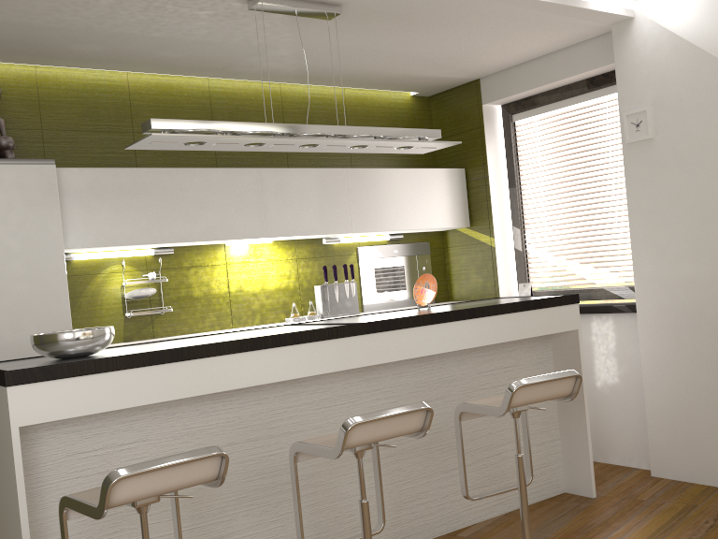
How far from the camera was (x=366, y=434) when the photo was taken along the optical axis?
2959 mm

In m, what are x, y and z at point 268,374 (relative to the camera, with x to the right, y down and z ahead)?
(-0.37, 0.43, 3.42)

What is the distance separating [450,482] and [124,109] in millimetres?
2884

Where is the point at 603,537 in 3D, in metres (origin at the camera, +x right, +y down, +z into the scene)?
(1.16, 1.27, 3.86)

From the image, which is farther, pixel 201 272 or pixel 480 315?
pixel 201 272

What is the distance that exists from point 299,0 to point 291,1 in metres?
0.05

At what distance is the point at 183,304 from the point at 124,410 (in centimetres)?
191

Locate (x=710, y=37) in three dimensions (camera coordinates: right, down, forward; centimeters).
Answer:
(185, -122, 434)

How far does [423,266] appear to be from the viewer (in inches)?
246

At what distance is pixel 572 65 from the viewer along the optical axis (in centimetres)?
524

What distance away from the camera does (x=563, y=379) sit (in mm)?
3508

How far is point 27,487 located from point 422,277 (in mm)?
2308

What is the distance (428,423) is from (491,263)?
9.91 feet

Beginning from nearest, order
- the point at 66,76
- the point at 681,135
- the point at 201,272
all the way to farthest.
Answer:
the point at 681,135
the point at 66,76
the point at 201,272

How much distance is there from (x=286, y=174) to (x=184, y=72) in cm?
86

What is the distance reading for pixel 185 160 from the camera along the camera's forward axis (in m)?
5.23

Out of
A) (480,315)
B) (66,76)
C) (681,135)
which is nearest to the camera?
(480,315)

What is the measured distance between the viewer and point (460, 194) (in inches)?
239

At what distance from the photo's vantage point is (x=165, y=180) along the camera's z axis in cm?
479

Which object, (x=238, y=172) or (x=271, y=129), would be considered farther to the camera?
(x=238, y=172)

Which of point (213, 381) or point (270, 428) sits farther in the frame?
point (270, 428)

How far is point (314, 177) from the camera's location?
5358 mm

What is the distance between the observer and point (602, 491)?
15.1 ft
